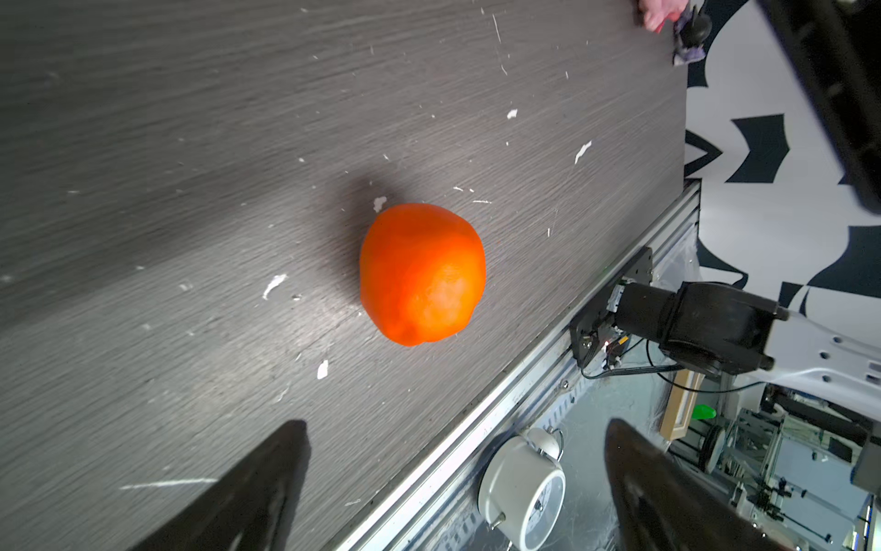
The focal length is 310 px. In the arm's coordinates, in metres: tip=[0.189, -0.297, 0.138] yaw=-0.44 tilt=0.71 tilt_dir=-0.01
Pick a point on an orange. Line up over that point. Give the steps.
Orange: at (423, 259)
Going straight down, the gripper lands at: (326, 320)
Error right in the picture ≈ 0.029 m
Error up in the picture ≈ 0.042 m
Picture right, in the arm's axes = (cos(yaw), sin(yaw)) = (cos(-0.44), sin(-0.44)) = (0.905, -0.426)
Picture up, in the arm's axes = (-sin(yaw), cos(yaw)) = (0.426, 0.905)
Move = error right × picture right + error up × picture up = 0.029 × (0.905, -0.426) + 0.042 × (0.426, 0.905) = (0.044, 0.026) m
New position = tip + move = (0.189, -0.297) + (0.044, 0.026) = (0.233, -0.271) m
Distance to move = √(0.044² + 0.026²) = 0.051 m
Lined up to begin with (within 0.02 m)? 0.051 ≥ 0.02, so no
